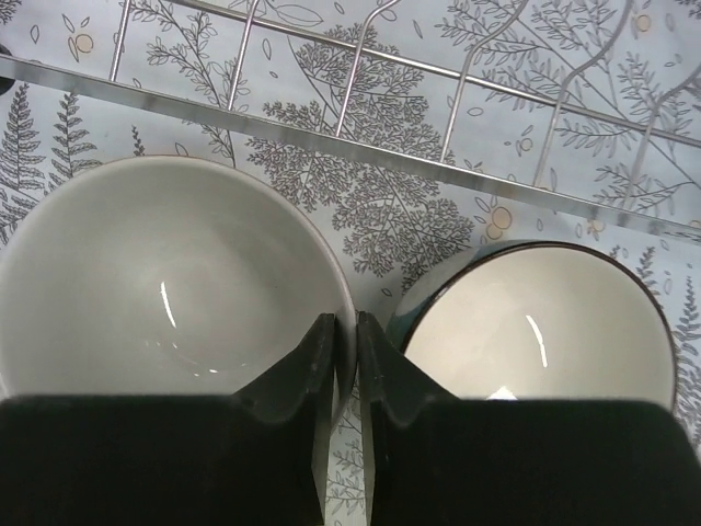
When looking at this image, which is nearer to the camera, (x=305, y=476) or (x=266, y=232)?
(x=305, y=476)

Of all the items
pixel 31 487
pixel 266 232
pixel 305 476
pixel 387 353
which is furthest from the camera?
pixel 266 232

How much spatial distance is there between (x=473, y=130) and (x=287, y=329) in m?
0.13

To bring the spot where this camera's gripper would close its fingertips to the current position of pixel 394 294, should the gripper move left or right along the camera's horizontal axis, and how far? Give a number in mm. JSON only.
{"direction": "right", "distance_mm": 23}

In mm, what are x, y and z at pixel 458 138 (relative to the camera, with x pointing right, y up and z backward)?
(51, 62, -204)

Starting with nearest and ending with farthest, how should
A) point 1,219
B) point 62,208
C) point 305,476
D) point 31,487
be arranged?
point 31,487 < point 305,476 < point 62,208 < point 1,219

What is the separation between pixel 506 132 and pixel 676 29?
0.329 feet

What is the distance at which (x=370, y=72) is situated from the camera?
196 mm

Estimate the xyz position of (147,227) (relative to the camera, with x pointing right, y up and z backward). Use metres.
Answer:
(-0.073, 0.015, -0.154)

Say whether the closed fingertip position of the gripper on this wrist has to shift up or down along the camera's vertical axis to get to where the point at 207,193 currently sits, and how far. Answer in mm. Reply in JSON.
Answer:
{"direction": "up", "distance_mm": 44}

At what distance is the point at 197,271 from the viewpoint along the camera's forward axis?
0.17 m

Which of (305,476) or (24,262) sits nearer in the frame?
(305,476)

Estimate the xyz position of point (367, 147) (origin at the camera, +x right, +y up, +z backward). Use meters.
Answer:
(0.008, 0.056, -0.200)

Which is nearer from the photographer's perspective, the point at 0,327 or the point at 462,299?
the point at 0,327

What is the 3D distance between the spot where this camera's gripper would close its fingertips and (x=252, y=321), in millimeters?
49

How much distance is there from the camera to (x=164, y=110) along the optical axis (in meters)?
0.19

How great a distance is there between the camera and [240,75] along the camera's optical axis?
0.19m

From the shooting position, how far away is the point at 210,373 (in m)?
0.18

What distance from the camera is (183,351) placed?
0.18 meters

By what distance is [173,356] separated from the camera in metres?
0.18

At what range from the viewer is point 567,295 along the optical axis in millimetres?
176

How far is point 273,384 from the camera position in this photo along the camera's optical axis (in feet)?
0.28

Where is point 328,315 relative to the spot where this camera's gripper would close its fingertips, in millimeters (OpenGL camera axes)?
(-6, 4, 10)

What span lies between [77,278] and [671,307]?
0.921 feet

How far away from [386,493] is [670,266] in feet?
0.77

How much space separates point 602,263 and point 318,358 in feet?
0.37

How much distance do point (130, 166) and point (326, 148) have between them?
0.09m
